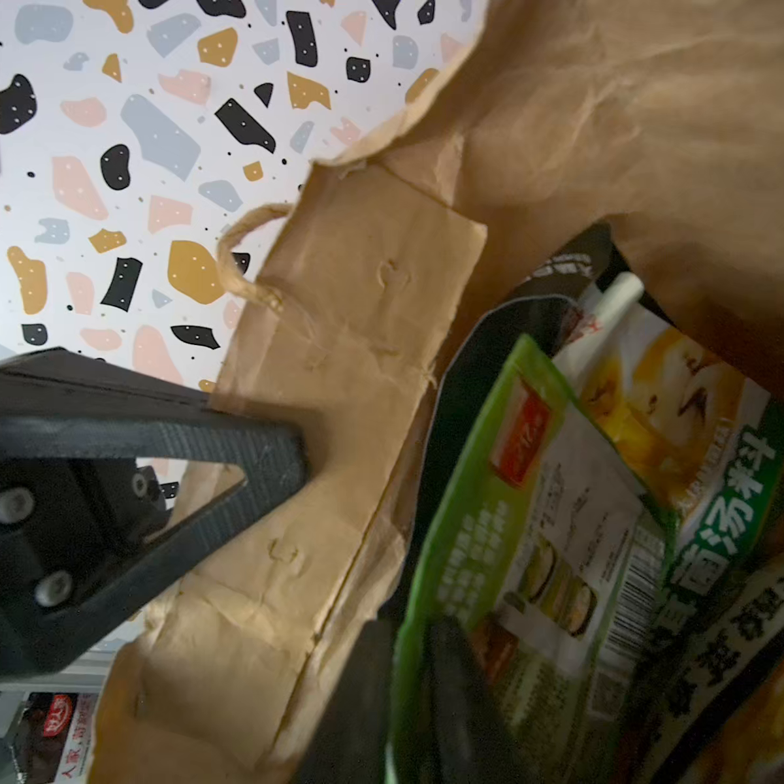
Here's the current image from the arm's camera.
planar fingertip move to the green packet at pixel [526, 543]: 1.1 inches right and 0.3 inches up
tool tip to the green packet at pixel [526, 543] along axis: 0.8 inches
